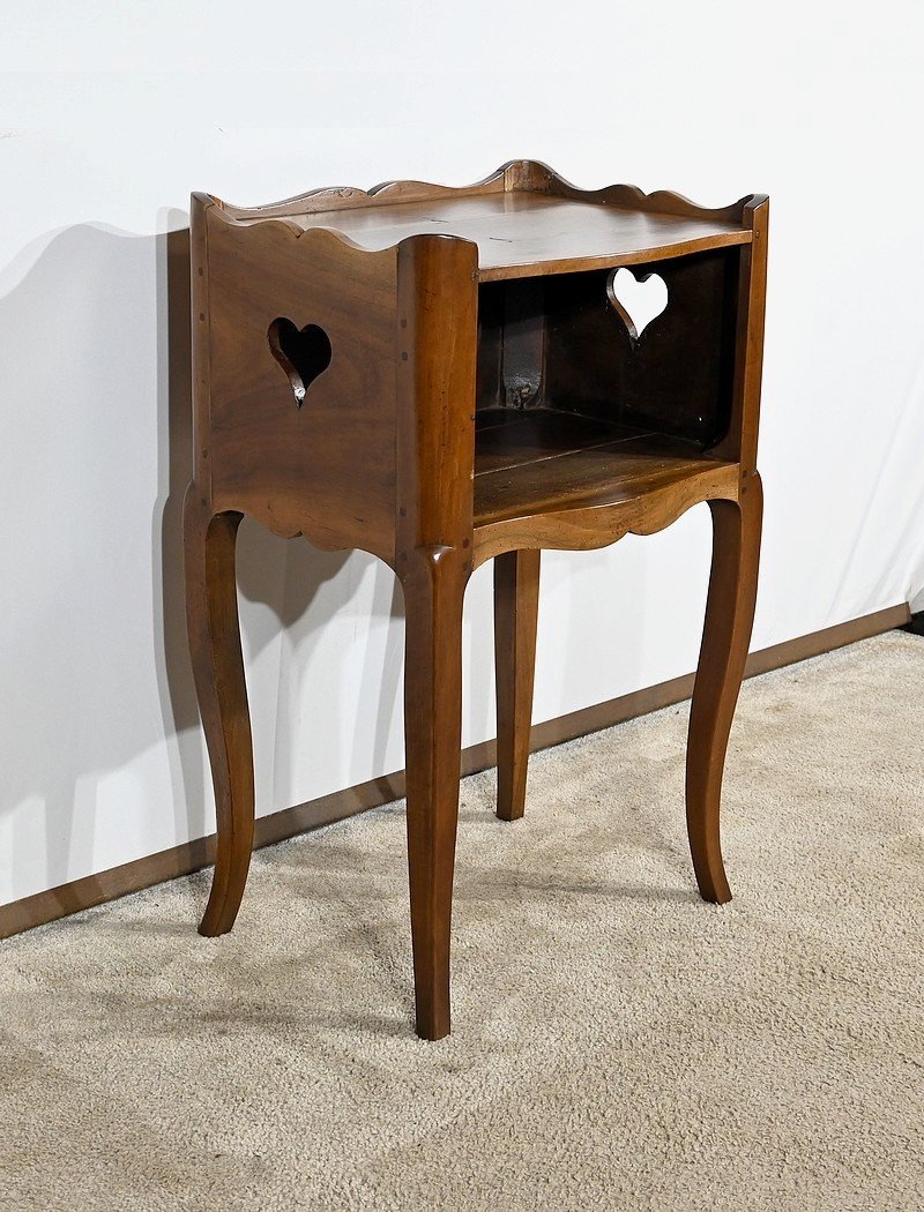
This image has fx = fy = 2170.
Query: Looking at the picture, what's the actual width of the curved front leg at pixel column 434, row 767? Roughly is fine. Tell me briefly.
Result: I'd estimate 4 centimeters.
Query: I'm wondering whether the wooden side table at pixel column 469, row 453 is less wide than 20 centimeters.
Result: no
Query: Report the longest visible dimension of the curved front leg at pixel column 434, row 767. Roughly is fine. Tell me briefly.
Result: I make the curved front leg at pixel column 434, row 767 about 41 centimeters.
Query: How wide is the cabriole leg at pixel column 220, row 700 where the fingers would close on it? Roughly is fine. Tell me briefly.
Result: Around 4 centimeters, I'd say.
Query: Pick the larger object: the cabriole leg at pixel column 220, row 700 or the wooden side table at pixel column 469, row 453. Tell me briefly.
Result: The wooden side table is larger.
